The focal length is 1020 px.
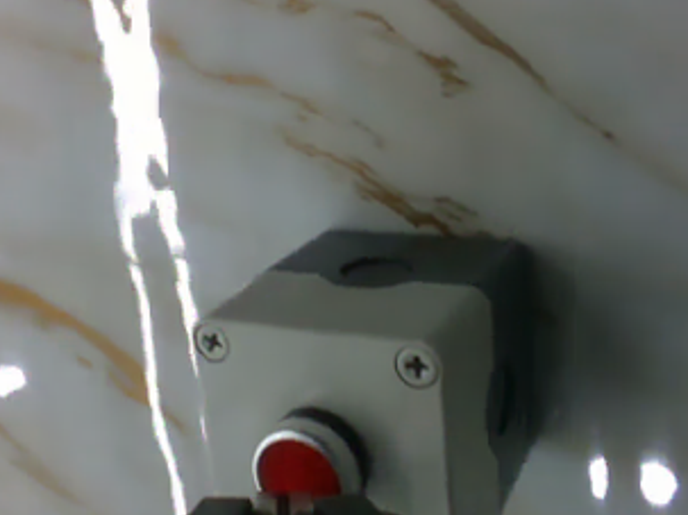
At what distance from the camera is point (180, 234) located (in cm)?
33.5

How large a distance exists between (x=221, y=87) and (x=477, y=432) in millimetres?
132

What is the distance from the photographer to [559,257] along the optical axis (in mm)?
285

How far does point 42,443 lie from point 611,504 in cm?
21.2

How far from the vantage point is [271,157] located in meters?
0.312

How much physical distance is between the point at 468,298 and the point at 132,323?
5.74 inches

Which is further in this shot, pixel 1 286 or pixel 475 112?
pixel 1 286

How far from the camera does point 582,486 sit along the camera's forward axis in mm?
304

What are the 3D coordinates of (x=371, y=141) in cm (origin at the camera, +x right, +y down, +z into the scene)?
(0.8, -3.4, 29.7)

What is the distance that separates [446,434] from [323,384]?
3.0cm

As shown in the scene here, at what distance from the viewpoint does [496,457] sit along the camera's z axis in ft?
0.885

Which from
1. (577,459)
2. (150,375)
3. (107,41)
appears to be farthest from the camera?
(150,375)

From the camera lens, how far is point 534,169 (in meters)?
0.279

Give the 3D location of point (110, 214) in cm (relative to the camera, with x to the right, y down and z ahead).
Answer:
(-7.9, -1.5, 34.5)

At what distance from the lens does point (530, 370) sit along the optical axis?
296mm

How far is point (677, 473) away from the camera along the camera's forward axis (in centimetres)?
29.1

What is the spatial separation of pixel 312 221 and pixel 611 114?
0.095 meters

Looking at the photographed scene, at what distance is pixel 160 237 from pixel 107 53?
62 mm

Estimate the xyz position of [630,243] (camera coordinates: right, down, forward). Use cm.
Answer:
(7.6, -0.4, 27.6)

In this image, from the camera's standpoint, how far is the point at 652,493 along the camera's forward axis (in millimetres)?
295

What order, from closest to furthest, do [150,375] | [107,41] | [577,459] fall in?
[577,459] < [107,41] < [150,375]

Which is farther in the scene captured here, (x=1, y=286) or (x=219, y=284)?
(x=1, y=286)
